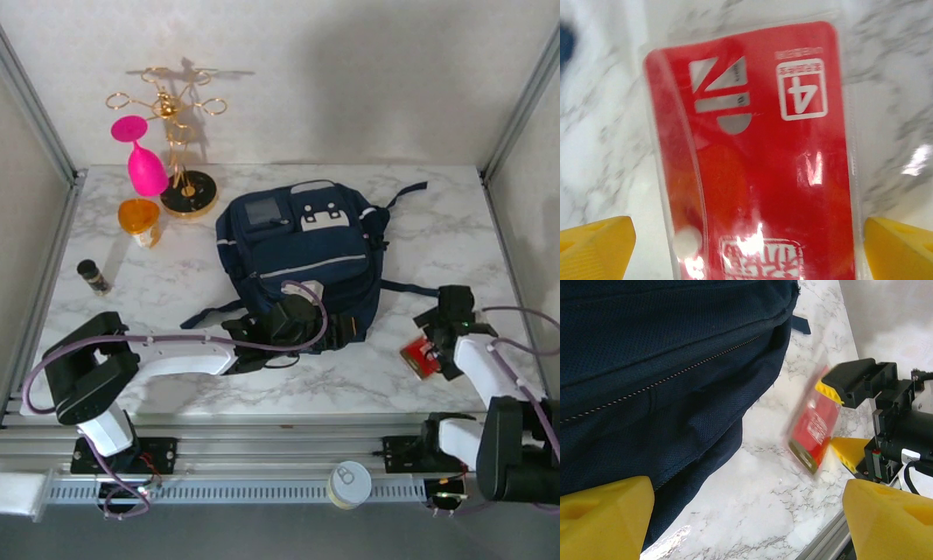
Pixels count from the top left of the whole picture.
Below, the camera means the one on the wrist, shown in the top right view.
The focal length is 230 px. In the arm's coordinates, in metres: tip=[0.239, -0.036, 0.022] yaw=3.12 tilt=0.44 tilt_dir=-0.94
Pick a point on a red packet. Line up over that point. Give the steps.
Red packet: at (752, 145)
Going straight down, the gripper lands at: (752, 223)
Error right in the image ≈ 0.001 m
Error up in the image ≈ 0.034 m
Image right, in the arm's axes = (cos(yaw), sin(yaw)) = (cos(3.12), sin(3.12)) = (-1.000, 0.022)
Image up, in the arm's axes = (-sin(yaw), cos(yaw)) = (-0.022, -1.000)
Move = error right × image right + error up × image up = 0.001 × (-1.000, 0.022) + 0.034 × (-0.022, -1.000) = (-0.002, -0.034) m
Goal = tip + move = (0.239, -0.036) + (-0.002, -0.034) = (0.237, -0.070) m
Length of the move = √((-0.002)² + (-0.034)²) = 0.034 m
Lined up to begin with (within 0.02 m)? 0.034 ≥ 0.02, so no
